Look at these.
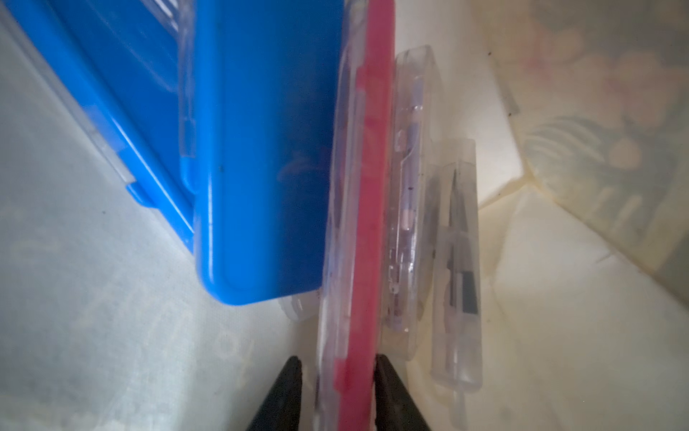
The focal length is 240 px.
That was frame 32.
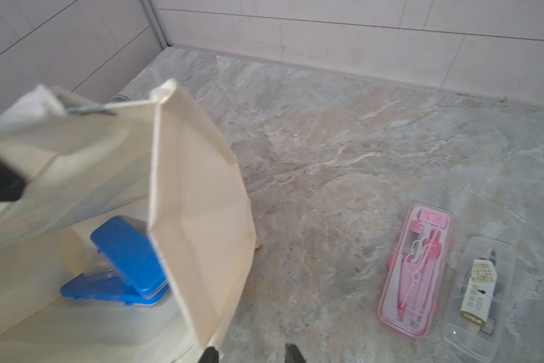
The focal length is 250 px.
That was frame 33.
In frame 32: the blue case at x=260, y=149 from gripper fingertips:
0.08 m.
